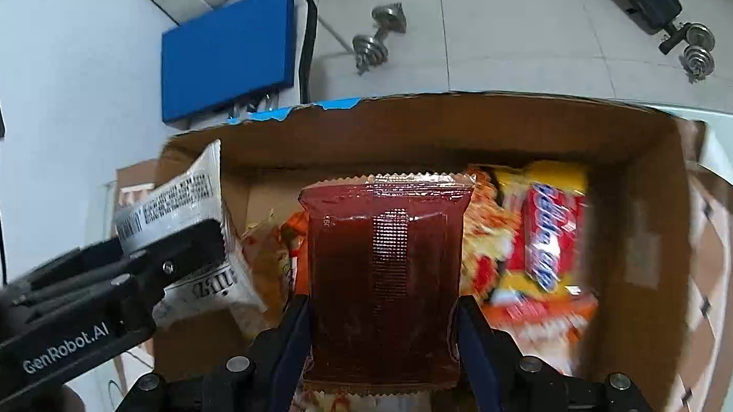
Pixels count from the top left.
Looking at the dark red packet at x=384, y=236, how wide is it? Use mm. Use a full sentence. Side to side, the width of the dark red packet at x=384, y=236 is about 54 mm.
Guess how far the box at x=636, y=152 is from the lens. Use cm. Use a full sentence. Looking through the camera, the box at x=636, y=152 is about 14.1 cm away.
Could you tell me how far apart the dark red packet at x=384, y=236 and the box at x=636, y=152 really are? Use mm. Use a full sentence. The dark red packet at x=384, y=236 and the box at x=636, y=152 are 160 mm apart.
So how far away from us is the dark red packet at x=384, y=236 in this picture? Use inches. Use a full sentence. The camera is separated from the dark red packet at x=384, y=236 by 4.3 in.
